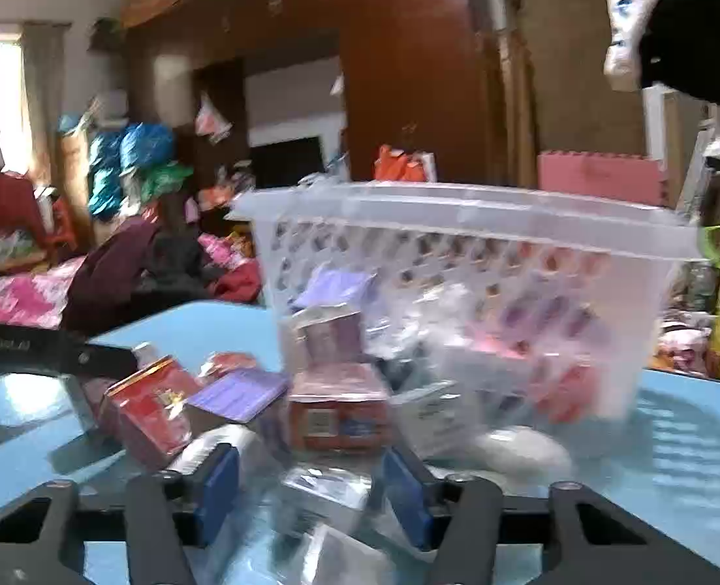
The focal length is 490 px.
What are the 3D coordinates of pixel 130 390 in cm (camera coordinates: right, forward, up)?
(-12.0, 23.2, -5.0)

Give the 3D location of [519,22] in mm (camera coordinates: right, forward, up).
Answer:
(1006, 2548, 1663)

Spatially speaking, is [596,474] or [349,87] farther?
[349,87]

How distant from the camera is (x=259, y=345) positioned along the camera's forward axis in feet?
1.320

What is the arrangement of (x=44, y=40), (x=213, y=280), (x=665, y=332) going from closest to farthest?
(x=665, y=332) → (x=213, y=280) → (x=44, y=40)

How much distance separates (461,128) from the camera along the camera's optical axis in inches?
93.61

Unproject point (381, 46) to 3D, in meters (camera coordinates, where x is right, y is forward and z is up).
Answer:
(0.144, 2.447, 1.361)

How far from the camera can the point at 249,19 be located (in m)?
2.767

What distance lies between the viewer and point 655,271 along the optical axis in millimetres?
194

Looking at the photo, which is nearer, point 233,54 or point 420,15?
point 420,15

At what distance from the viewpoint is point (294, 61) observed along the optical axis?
121.72 inches

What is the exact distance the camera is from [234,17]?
280.9 centimetres

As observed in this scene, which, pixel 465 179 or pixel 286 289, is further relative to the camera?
pixel 465 179

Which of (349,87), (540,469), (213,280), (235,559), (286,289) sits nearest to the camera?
(235,559)

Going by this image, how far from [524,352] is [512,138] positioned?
261.9 cm

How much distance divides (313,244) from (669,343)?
0.933 m

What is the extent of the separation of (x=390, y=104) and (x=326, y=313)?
2.484m

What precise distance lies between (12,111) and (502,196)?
3953 millimetres

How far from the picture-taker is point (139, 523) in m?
0.069

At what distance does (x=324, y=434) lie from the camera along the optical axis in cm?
19.7

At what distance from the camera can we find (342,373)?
232mm

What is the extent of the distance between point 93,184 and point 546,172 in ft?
10.091

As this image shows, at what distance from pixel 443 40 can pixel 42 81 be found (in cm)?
304.7
